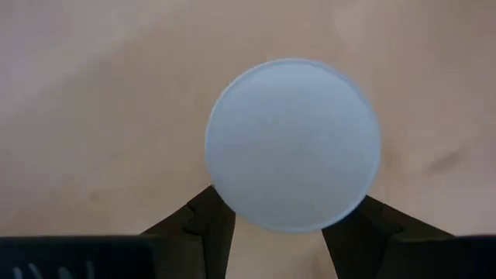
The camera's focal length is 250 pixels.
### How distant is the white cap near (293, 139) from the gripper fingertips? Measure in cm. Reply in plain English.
From the fingertips, the distance to the white cap near (293, 139) comes to 5.1 centimetres.

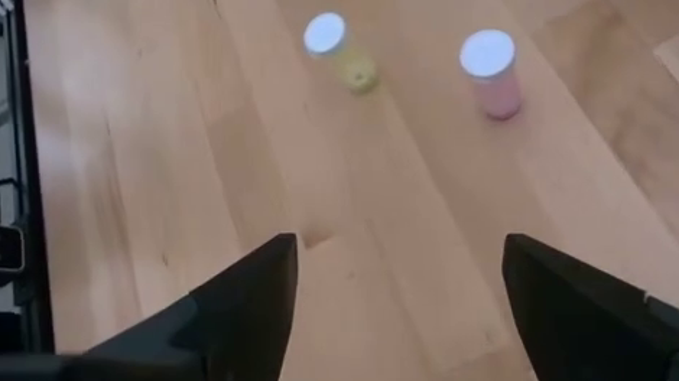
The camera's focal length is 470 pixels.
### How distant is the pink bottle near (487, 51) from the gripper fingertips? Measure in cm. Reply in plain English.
From the fingertips, the distance to the pink bottle near (487, 51) comes to 15.5 centimetres.

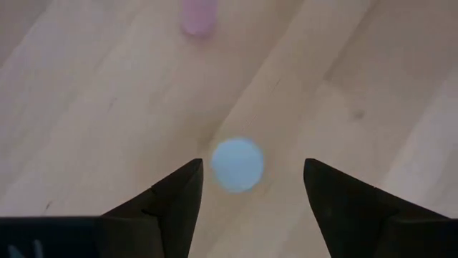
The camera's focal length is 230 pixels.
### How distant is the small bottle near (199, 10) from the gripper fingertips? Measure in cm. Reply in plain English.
From the fingertips, the distance to the small bottle near (199, 10) comes to 12.8 centimetres.

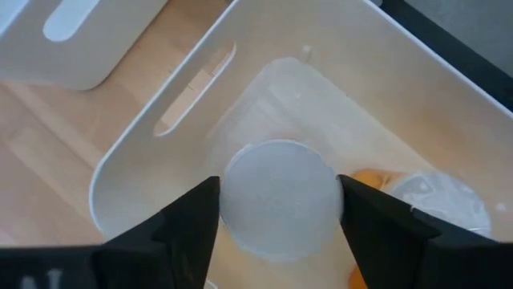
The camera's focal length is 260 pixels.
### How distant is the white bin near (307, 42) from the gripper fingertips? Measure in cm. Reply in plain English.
From the fingertips, the distance to the white bin near (307, 42) comes to 10.6 centimetres.

